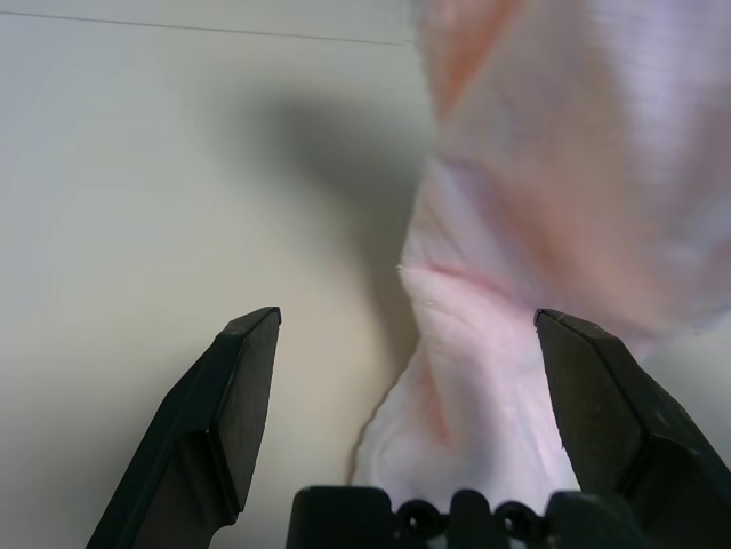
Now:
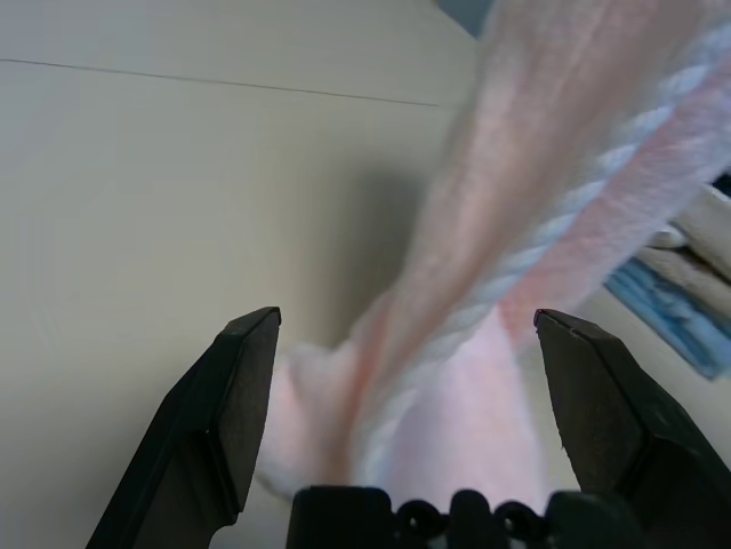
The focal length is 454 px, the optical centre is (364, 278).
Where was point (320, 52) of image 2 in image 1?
out of view
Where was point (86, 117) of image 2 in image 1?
out of view
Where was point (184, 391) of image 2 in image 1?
on the gripper
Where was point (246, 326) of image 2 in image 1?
on the gripper
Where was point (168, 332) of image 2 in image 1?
[24, 328]
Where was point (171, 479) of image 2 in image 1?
on the gripper
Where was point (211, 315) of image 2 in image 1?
[87, 301]
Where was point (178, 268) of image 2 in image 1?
[41, 247]
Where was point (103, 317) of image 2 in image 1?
out of view
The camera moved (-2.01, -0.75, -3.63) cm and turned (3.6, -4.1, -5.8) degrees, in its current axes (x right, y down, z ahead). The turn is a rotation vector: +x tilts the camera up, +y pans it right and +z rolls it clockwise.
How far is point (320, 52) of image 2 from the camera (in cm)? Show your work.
Same point in image 1: out of view, so can't triangulate
Estimated depth ~ 45.9 cm
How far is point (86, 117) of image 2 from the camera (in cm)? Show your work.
Same point in image 1: out of view, so can't triangulate
Estimated depth ~ 26.0 cm
